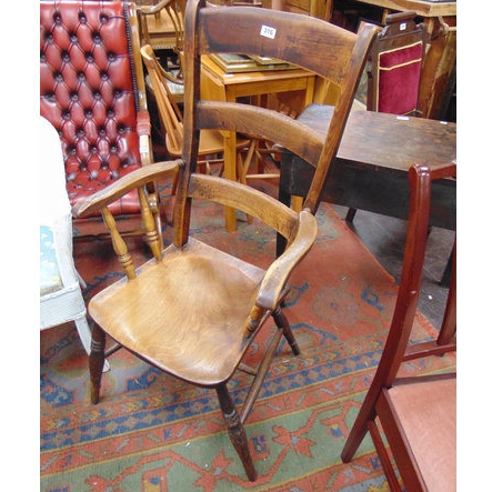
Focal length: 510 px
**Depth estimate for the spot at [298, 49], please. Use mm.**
1133

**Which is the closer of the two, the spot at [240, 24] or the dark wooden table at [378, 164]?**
spot at [240, 24]

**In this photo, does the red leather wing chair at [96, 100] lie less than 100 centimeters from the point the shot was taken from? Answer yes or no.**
No.

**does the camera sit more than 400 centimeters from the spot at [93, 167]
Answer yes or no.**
No.

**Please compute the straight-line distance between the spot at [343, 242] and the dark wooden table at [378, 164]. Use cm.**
71.9

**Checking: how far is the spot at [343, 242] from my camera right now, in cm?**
221.0

